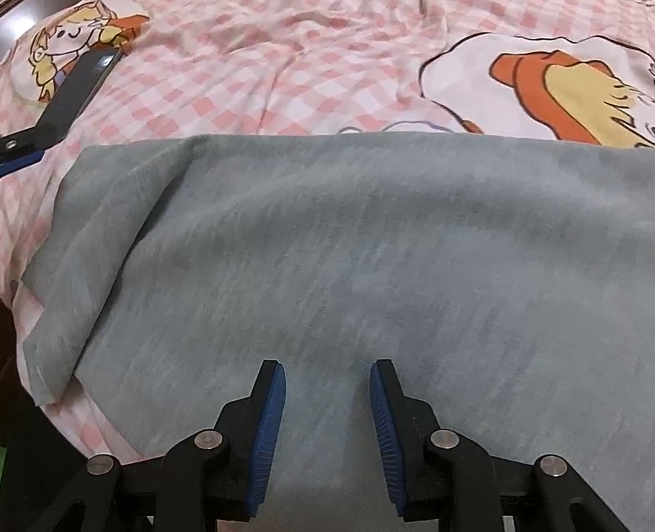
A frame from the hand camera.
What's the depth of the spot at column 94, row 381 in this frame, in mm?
around 170 mm
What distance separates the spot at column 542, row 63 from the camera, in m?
around 0.221 m
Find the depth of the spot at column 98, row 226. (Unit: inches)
around 7.2 in
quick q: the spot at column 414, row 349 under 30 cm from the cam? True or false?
true
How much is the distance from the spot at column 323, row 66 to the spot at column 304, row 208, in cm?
around 18.4 cm
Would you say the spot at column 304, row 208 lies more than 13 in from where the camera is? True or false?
false
